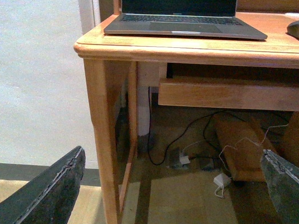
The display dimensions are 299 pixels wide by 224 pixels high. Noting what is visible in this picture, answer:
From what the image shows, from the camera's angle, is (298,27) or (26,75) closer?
(298,27)

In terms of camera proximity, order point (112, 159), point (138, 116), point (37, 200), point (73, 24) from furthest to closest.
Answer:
point (138, 116), point (73, 24), point (112, 159), point (37, 200)

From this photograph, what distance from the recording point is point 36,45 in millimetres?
649

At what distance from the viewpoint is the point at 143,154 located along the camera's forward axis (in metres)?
1.180

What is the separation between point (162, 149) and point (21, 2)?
34.85 inches

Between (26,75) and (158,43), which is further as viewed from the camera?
(26,75)

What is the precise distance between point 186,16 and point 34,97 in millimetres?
546

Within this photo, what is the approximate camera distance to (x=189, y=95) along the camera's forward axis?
395 millimetres

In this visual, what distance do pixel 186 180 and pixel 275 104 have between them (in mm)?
734

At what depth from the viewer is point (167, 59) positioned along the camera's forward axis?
0.352 meters

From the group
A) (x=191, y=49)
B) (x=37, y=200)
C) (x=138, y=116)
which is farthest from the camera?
(x=138, y=116)

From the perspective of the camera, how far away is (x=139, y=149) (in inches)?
44.43

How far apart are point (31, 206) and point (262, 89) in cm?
40.2

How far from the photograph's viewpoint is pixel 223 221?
2.881ft

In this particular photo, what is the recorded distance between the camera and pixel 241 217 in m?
0.893

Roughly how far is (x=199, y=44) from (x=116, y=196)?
1.441 feet

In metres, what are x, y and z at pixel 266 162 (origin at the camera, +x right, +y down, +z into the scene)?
(0.051, 0.022, 0.096)

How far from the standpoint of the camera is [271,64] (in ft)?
1.136

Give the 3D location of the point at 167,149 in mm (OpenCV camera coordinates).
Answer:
(96, 203, 1194)

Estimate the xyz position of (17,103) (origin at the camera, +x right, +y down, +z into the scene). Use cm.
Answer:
(-44.8, -3.0, 75.1)

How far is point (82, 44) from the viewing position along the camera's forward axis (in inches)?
13.84

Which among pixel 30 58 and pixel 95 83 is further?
pixel 30 58

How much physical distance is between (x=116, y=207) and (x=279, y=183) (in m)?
0.584
